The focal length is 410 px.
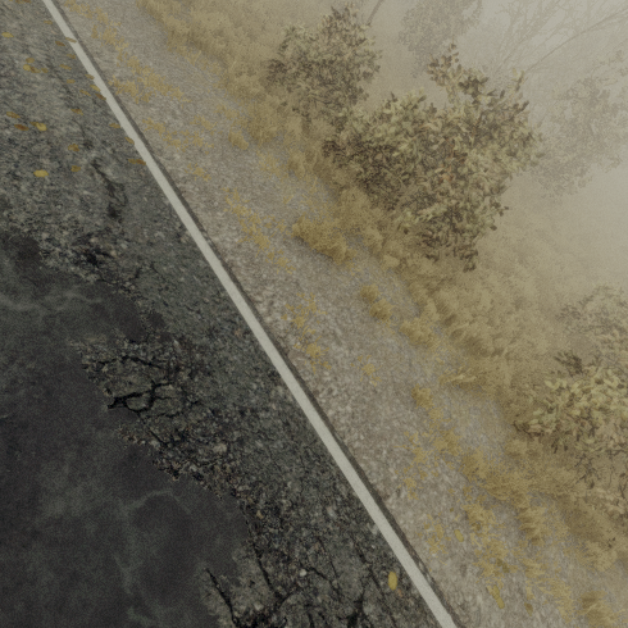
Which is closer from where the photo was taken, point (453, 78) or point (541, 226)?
point (453, 78)

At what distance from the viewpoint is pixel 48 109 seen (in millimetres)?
5621

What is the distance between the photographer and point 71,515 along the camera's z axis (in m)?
3.43

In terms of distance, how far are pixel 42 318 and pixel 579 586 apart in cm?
755

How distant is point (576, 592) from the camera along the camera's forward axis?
18.9 feet

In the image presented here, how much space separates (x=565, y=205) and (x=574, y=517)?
1279 centimetres

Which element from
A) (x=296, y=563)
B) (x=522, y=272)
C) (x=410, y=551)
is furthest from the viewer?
(x=522, y=272)

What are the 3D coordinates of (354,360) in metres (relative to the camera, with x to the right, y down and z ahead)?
(0.61, 0.67, 6.12)

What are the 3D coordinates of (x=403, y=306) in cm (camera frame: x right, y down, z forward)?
(163, -16, 740)

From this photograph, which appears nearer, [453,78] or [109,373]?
[109,373]

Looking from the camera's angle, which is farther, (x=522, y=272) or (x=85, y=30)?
(x=522, y=272)

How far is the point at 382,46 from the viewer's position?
1599 centimetres

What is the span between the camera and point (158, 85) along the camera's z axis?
7320 mm

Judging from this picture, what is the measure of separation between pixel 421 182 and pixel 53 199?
5.89 metres

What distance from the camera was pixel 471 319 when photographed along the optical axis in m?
7.99

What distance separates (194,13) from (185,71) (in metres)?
1.59

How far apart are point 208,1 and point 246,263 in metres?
9.19

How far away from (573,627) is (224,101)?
10274mm

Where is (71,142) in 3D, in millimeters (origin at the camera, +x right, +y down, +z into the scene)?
(-3276, -2336, 5502)

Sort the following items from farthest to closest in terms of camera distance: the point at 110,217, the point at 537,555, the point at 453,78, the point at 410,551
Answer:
1. the point at 453,78
2. the point at 537,555
3. the point at 110,217
4. the point at 410,551

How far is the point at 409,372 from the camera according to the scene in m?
6.54

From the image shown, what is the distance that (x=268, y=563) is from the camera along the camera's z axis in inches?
156
